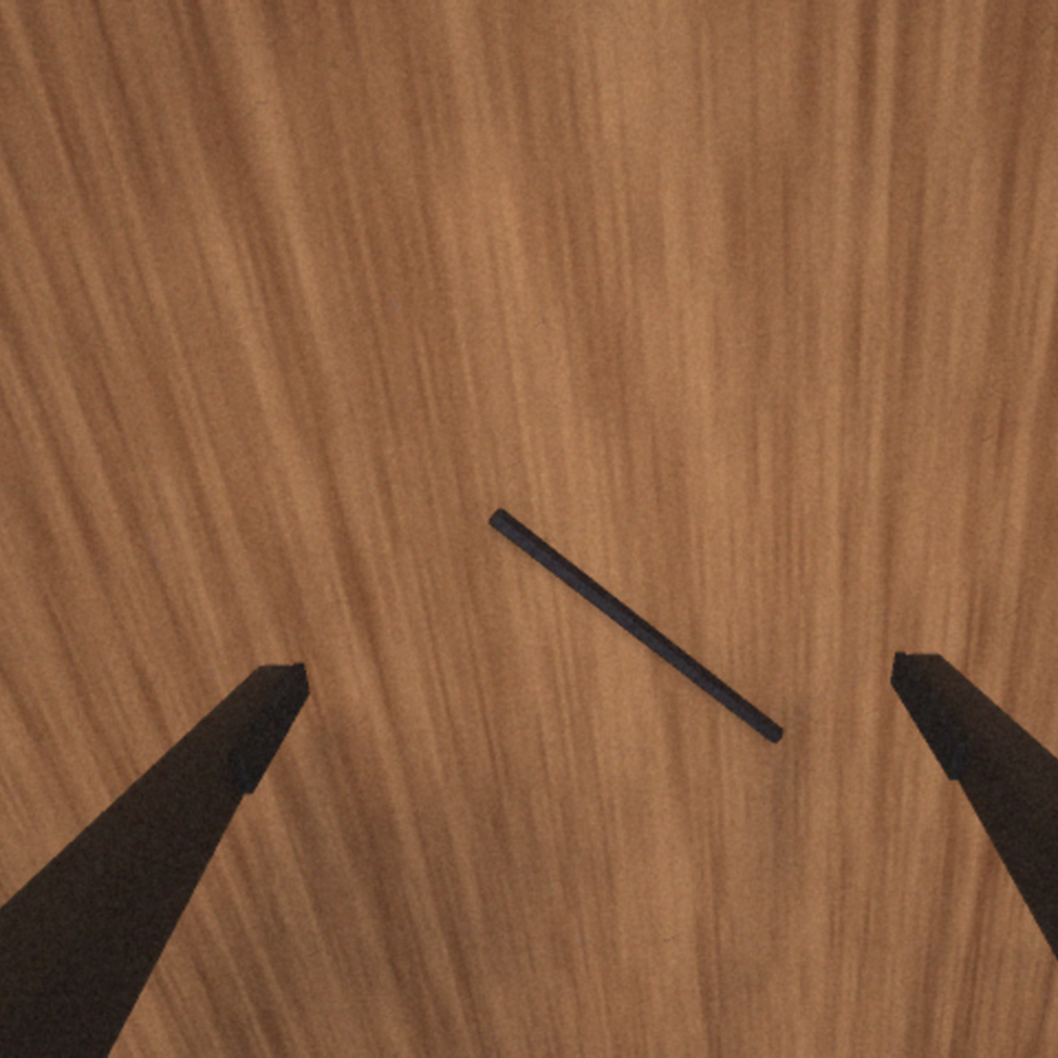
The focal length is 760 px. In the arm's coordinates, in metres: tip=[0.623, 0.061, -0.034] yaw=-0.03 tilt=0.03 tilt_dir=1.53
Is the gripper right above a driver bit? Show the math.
Driver bit: pixel (633, 622)
Spot straight below the gripper: (600, 570)
Offset right in the image ≈ 0.007 m
Offset up in the image ≈ -0.010 m
Image right, in the arm's axes = (cos(yaw), sin(yaw)) = (cos(-0.03), sin(-0.03)) = (1.000, -0.030)
Image up, in the arm's axes = (-sin(yaw), cos(yaw)) = (0.030, 1.000)
Move = offset right × image right + offset up × image up = 0.007 × (1.000, -0.030) + (-0.010) × (0.030, 1.000) = (0.007, -0.010) m
Target = tip + move = (0.623, 0.061) + (0.007, -0.010) = (0.630, 0.051) m
Distance to move = √(0.007² + (-0.010)²) = 0.012 m
Lined up (within 0.02 m)? 0.012 < 0.02, so yes
